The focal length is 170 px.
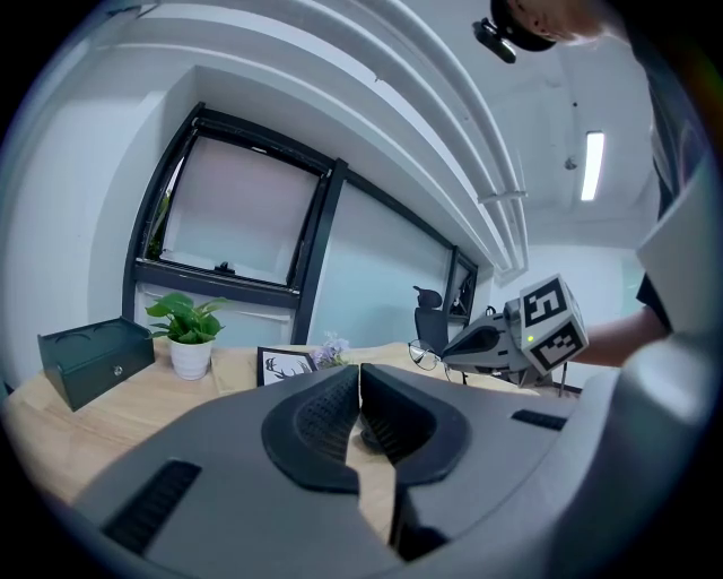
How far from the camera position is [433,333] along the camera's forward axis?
1160 mm

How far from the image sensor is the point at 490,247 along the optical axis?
205.3cm

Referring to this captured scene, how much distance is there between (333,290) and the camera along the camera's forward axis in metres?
1.130

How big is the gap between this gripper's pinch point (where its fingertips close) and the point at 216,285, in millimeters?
879

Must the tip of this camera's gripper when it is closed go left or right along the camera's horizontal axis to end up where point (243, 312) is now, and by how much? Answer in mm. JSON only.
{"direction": "left", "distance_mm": 617}

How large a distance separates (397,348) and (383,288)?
0.602 meters

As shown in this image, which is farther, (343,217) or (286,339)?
(343,217)

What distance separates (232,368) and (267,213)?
865 millimetres

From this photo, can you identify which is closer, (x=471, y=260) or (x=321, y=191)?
(x=321, y=191)

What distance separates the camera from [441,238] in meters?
1.782

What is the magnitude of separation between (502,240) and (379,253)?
1.879 m

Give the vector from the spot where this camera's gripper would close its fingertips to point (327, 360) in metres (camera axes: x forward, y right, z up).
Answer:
(0.372, -0.107, -0.172)

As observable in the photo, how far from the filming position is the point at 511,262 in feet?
8.256

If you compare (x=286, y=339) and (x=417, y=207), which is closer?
(x=286, y=339)

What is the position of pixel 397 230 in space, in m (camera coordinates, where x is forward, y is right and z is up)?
(1.422, 0.322, 0.481)

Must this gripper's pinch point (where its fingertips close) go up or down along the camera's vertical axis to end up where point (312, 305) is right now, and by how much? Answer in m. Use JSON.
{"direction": "down", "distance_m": 0.061}

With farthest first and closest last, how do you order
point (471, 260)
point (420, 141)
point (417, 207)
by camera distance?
point (471, 260), point (417, 207), point (420, 141)

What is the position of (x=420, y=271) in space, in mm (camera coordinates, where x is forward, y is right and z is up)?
(1681, 622, 137)

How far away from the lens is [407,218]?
1437 millimetres

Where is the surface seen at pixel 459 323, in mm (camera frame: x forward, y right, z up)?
(2516, 1620, -632)

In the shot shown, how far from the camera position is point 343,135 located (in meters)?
0.723

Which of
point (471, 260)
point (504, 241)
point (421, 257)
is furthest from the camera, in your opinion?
point (471, 260)

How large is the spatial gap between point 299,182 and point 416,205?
929 millimetres

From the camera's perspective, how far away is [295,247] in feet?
3.331

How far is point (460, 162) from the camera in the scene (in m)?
0.926

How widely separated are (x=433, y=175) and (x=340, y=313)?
1.266m

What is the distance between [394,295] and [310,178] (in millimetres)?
1128
